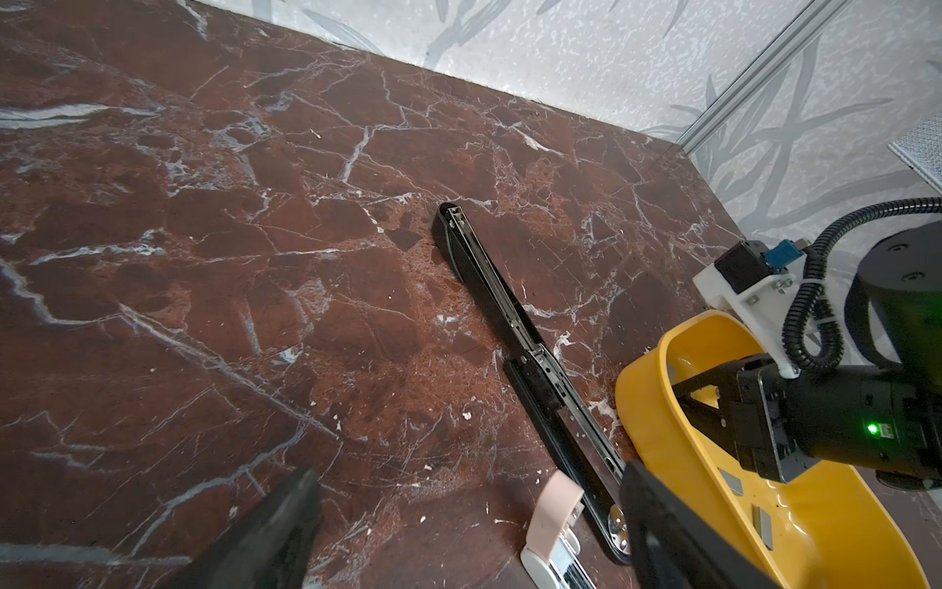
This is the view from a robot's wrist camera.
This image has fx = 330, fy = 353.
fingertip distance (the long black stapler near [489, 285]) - 0.18 m
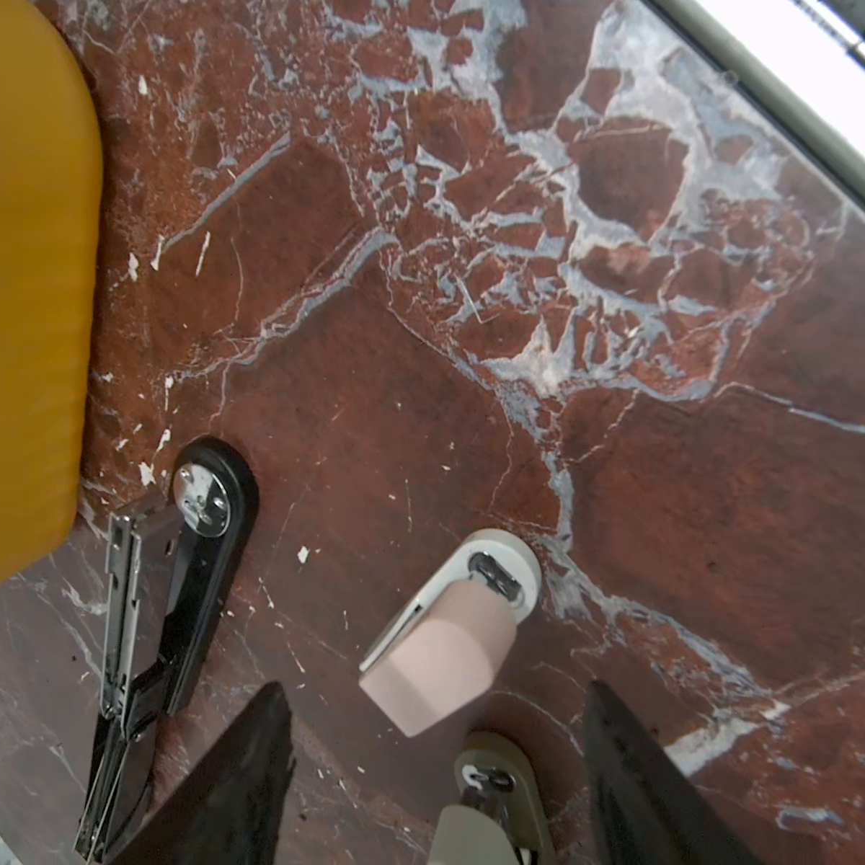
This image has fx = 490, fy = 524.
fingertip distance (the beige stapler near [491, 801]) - 0.10 m
